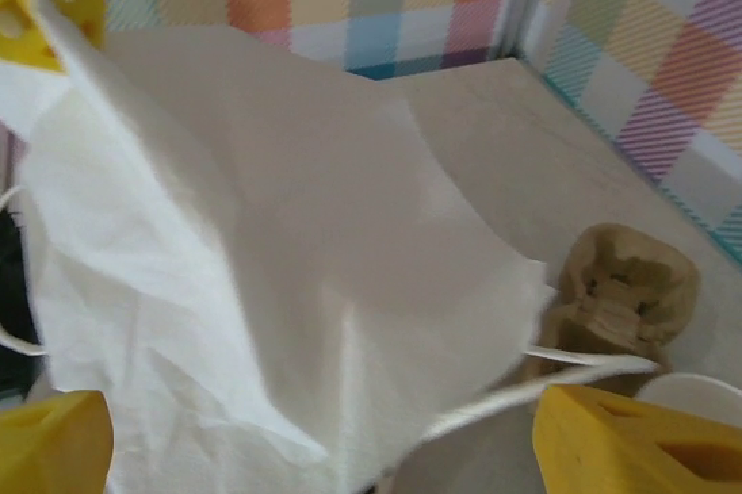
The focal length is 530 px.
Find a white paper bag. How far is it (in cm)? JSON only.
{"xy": [260, 263], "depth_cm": 15.9}
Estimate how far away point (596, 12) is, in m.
0.720
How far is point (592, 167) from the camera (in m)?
0.681
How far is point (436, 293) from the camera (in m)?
0.168
